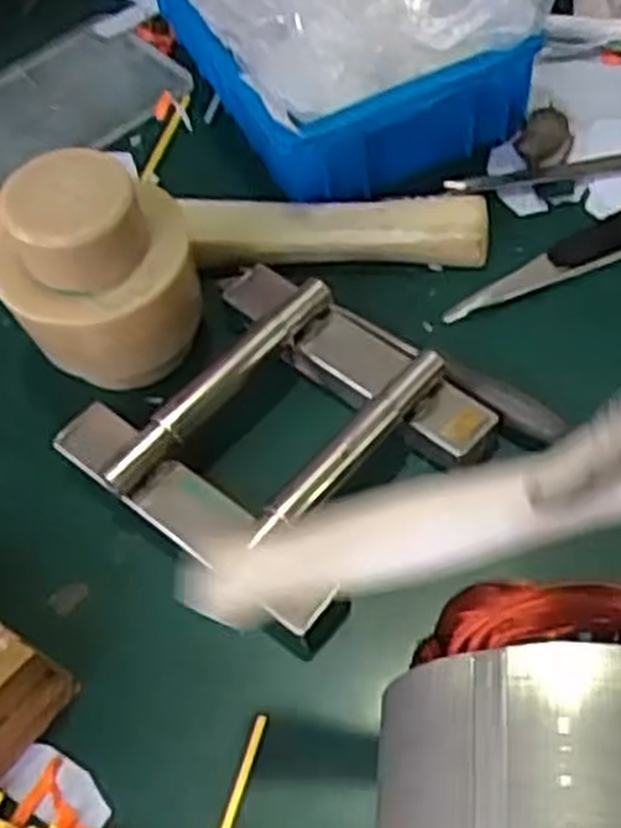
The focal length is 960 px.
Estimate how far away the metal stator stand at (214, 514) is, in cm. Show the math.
Edges: (74, 416), (326, 640)
Real size ≈ 20.0 cm
Size in pixels = √((326 - 74)² + (640 - 416)²) = 337 px
Depth = focal length · real size / size in pixels = 960 · 20.0 / 337 = 57.0 cm
